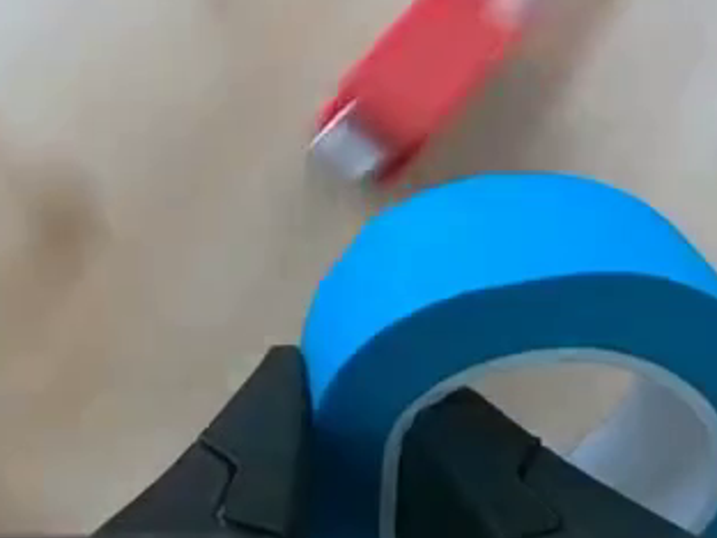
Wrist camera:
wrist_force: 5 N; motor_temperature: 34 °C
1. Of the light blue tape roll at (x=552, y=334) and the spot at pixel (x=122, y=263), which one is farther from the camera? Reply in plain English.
Farther: the spot at pixel (x=122, y=263)
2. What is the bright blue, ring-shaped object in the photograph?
The bright blue, ring-shaped object is a roll of tape.
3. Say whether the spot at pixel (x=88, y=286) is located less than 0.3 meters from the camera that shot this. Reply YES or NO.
YES
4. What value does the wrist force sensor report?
The wrist force sensor reports 5 N.
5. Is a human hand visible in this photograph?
No, none is visible.
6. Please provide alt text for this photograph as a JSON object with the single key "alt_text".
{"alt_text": "A black gripper holding a roll of blue tape, with a blurred red object with a silvery end on a pale brown surface."}
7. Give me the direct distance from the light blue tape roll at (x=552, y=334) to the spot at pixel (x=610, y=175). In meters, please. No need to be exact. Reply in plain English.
They're about 0.08 meters apart.
